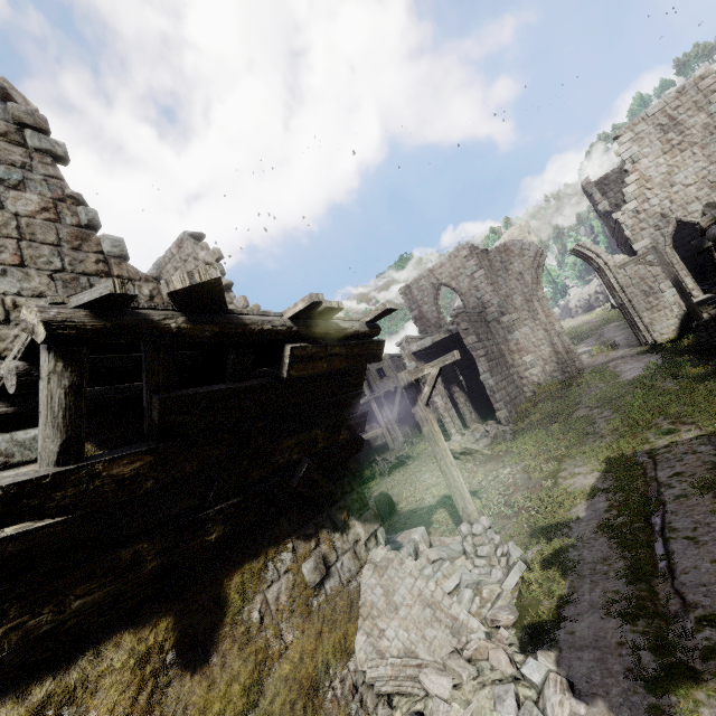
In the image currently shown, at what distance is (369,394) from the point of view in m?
29.3

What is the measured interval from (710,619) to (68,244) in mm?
9947

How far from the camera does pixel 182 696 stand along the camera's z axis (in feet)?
12.5

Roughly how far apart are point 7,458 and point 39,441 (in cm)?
114

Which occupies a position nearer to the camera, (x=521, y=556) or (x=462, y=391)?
(x=521, y=556)

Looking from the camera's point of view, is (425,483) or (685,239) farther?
(685,239)

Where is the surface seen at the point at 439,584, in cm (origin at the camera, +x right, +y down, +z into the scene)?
(167, 467, 739)

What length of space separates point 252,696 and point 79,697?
75.2 inches

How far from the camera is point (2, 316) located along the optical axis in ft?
13.4

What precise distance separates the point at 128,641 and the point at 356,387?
4547 mm

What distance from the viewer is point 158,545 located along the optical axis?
3.79 meters

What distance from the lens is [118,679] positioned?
349 cm

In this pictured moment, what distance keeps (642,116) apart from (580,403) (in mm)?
15566

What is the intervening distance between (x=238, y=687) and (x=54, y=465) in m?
3.46

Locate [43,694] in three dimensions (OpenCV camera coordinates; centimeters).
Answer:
(-272, 291, 310)

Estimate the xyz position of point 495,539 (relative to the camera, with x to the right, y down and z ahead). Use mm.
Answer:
(2892, 3836, 7555)

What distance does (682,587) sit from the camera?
5230mm

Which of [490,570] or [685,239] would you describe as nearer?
[490,570]

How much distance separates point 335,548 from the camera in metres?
6.28

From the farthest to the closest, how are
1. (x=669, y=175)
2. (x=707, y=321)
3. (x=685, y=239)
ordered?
(x=685, y=239), (x=669, y=175), (x=707, y=321)

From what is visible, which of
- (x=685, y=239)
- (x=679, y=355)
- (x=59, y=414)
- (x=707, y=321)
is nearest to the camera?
(x=59, y=414)

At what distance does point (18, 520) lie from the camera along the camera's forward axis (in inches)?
107

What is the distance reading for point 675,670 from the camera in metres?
4.24
